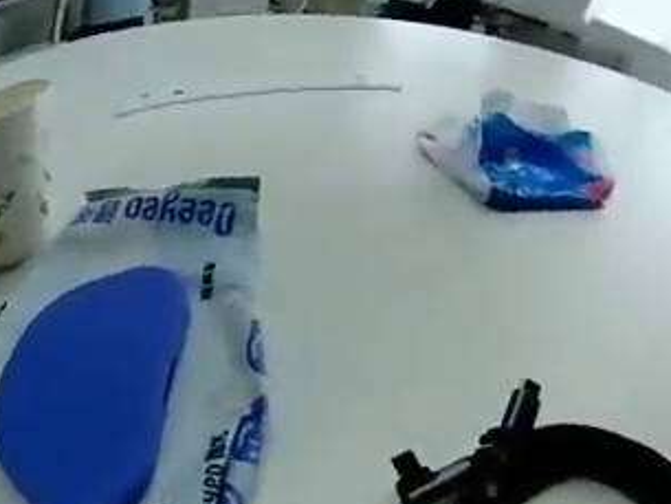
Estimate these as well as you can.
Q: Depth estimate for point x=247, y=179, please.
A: 0.226 m.
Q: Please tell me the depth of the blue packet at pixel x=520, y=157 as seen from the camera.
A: 0.328 m.
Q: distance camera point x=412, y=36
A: 0.840 m.
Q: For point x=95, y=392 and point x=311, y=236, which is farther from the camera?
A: Point x=311, y=236.
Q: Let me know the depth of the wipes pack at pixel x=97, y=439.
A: 0.126 m.
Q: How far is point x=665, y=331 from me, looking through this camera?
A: 0.209 m.
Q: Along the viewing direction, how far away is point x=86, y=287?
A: 0.179 m.
